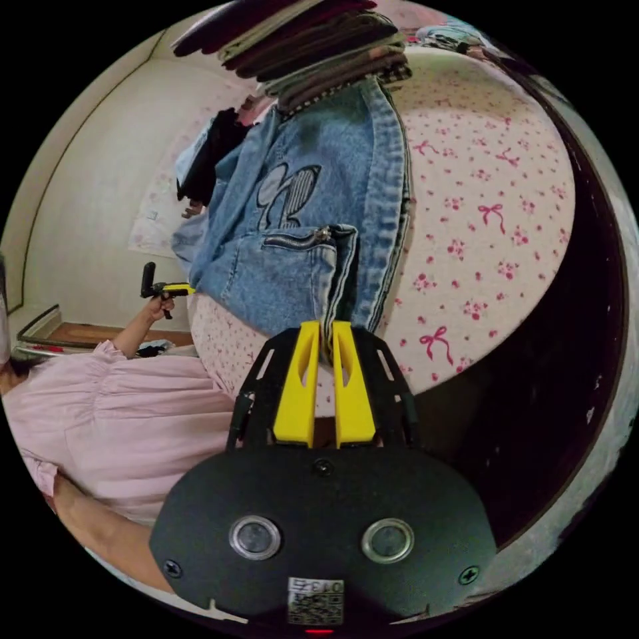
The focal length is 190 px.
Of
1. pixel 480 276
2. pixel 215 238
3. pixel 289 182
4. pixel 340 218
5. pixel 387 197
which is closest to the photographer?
pixel 480 276

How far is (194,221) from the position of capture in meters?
0.64

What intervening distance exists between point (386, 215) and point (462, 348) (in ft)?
0.47

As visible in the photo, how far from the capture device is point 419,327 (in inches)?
6.21

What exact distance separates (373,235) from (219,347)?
42.6cm

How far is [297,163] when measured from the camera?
0.905 feet

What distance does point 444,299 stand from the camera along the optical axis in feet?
0.47

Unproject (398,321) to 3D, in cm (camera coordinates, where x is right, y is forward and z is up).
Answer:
(7.5, 17.0, 0.2)

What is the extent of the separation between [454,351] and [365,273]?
11.1 centimetres

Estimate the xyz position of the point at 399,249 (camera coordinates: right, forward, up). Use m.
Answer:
(0.074, 0.160, 0.070)

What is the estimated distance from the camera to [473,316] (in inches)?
5.02

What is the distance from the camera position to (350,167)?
193 mm

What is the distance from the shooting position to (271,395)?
72 mm

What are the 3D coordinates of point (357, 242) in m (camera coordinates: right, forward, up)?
(0.040, 0.190, 0.088)

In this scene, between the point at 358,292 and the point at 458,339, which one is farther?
the point at 358,292

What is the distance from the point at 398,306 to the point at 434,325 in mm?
39

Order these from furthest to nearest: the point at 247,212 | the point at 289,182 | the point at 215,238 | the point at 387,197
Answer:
the point at 215,238 > the point at 247,212 > the point at 289,182 > the point at 387,197

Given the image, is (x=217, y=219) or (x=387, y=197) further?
(x=217, y=219)

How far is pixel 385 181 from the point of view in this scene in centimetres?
16.4

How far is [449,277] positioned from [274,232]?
24.7 centimetres

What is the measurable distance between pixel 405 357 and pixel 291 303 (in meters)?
0.15

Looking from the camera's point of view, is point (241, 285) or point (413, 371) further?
point (241, 285)

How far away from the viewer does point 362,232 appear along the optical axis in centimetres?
18.6
